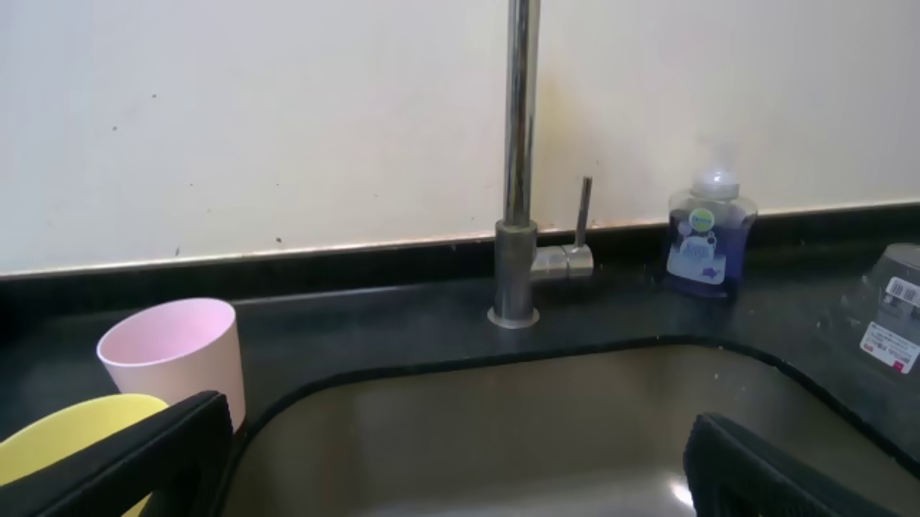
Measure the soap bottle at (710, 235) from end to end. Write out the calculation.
Actual span ~ 13.2 cm
Endpoints: (705, 296), (717, 165)
Span in the image = sqrt((717 - 705)**2 + (296 - 165)**2) = 132 px
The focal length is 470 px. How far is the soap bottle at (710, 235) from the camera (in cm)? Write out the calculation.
Distance from the camera = focal length * actual span / span in the image = 470 * 13.2 / 132 = 47.0 cm
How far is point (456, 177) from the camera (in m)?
0.484
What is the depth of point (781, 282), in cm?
48.6
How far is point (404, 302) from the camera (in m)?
0.468
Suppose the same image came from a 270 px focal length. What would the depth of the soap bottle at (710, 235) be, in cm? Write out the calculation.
Distance from the camera = focal length * actual span / span in the image = 270 * 13.2 / 132 = 27.0 cm
